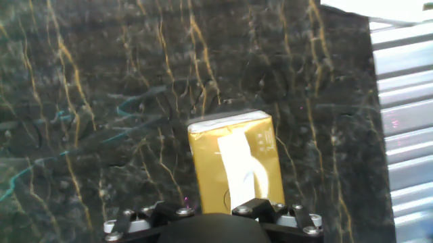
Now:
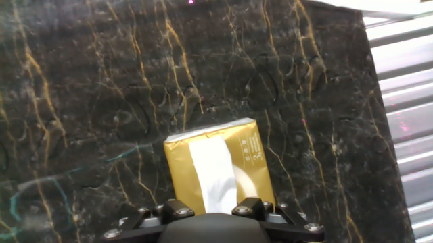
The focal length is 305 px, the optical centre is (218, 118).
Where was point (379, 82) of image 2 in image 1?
[378, 82]
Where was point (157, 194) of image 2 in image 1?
[176, 174]
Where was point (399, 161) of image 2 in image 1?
[388, 153]
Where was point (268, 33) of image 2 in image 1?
[284, 33]
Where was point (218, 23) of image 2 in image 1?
[238, 22]
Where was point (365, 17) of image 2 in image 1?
[371, 23]
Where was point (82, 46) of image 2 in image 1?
[112, 38]
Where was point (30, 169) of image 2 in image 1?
[61, 148]
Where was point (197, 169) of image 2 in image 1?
[223, 160]
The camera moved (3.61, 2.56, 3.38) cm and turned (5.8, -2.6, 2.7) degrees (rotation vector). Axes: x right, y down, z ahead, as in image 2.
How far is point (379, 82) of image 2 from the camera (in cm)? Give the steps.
Match in image 1: (378, 82)
Lens distortion: small
Corrected for the turn = (378, 82) rotated by (-5.8, 2.6, -2.7) degrees = (393, 105)
Disparity in y = 105 - 82 = 23 px
Pixels from centre = 105 - 118 = -13 px
Depth = (focal length * move down - pixels from centre * move ahead) / disparity = (305 * 2.56 - (-13) * 3.38) / 23 = (780.8 - (-43.94)) / 23 = 824.74 / 23 = 35.9 cm
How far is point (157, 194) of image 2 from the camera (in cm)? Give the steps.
Match in image 1: (176, 174)
Lens distortion: small
Corrected for the turn = (176, 174) rotated by (-5.8, 2.6, -2.7) degrees = (193, 208)
Disparity in x = 193 - 157 = 36 px
Pixels from centre = 193 - 218 = -25 px
Depth = (focal length * move right - pixels from centre * move ahead) / disparity = (305 * 3.61 - (-25) * 3.38) / 36 = (1101.05 - (-84.5)) / 36 = 1185.55 / 36 = 32.9 cm
